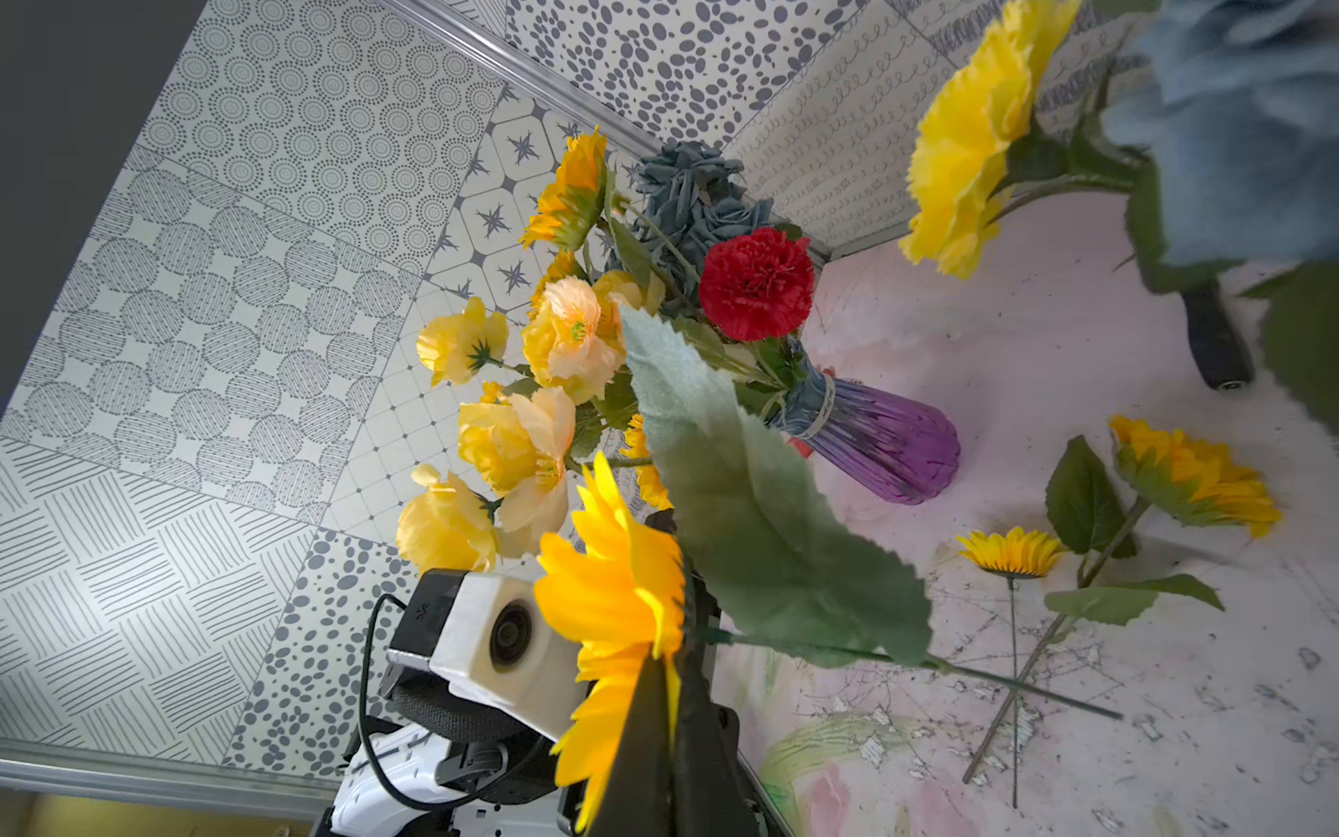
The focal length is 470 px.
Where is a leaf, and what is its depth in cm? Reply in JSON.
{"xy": [1085, 513], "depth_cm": 34.3}
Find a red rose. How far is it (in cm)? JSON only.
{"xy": [755, 291], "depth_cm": 28.4}
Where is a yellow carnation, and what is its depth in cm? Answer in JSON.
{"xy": [978, 114], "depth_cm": 13.5}
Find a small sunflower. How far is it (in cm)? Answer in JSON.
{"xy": [1183, 475], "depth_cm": 28.3}
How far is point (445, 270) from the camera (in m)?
0.68
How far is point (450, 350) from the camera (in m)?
0.30
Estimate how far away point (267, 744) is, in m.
0.65
